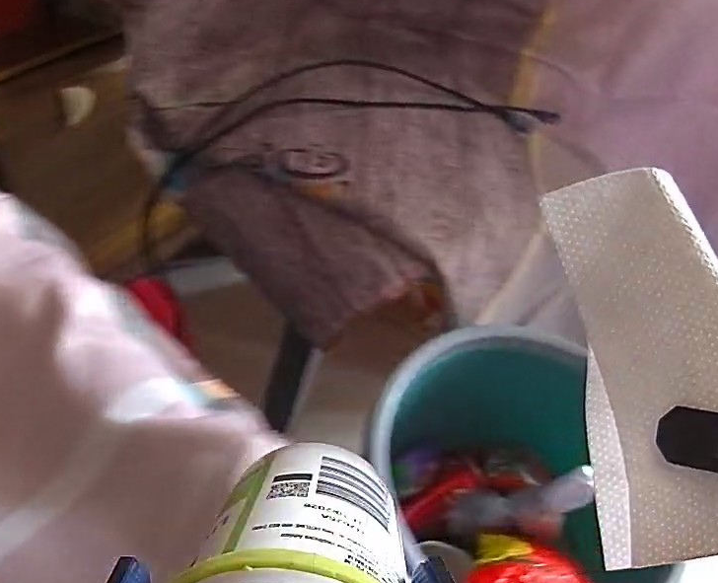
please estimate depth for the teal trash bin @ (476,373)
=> approximately 44.7 cm
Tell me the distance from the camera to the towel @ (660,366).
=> approximately 18.9 cm
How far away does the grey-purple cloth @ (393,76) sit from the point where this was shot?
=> approximately 52.2 cm
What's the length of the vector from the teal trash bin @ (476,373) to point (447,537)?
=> approximately 13.4 cm
